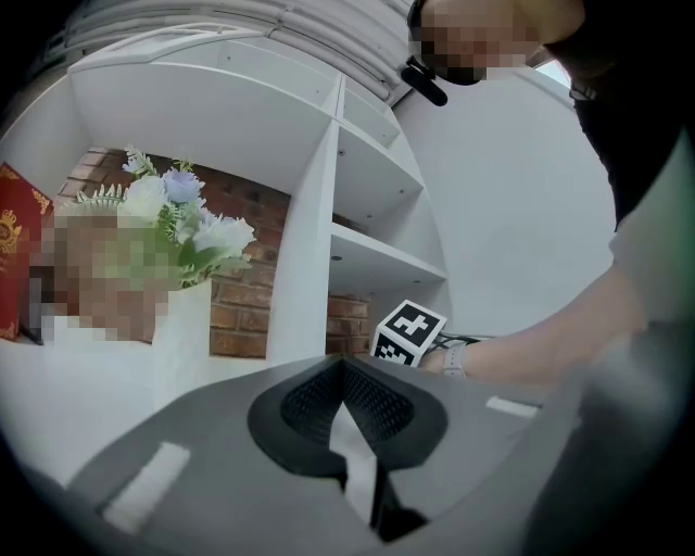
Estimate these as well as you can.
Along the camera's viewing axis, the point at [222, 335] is 30.7 centimeters out.
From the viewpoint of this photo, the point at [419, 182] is 35.5 centimeters away.
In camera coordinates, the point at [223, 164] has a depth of 30.1 centimeters.
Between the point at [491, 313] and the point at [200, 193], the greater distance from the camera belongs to the point at [491, 313].
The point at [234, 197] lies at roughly 38.8 centimeters from the camera.
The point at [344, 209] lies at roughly 46.3 centimeters from the camera.
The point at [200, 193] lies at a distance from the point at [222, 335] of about 37.5 centimeters.
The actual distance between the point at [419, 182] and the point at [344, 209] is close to 21.8 centimeters.
